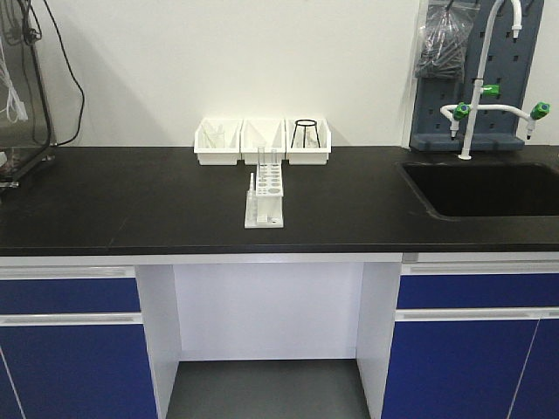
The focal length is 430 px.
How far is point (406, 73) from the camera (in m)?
1.587
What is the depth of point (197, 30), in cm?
153.2
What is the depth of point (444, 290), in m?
1.121
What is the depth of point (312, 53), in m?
1.552
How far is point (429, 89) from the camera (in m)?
1.582
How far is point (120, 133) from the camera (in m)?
1.679
